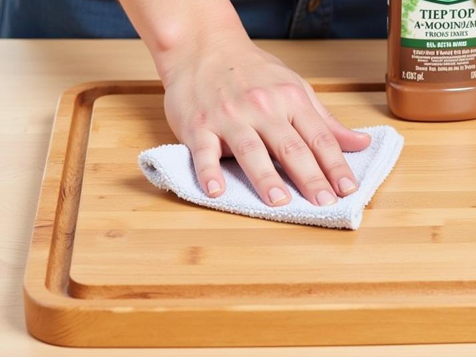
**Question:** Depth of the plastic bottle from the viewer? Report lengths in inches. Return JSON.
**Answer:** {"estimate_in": 49.0}

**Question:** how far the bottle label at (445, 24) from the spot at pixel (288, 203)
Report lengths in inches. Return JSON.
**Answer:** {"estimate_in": 7.7}

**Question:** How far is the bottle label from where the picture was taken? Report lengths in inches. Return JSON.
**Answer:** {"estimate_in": 49.4}

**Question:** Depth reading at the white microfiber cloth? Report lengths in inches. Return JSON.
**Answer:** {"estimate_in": 46.1}

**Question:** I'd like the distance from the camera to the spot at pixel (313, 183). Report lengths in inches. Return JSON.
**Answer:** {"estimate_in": 47.0}

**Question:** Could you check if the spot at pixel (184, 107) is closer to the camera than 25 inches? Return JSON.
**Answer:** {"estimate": false}

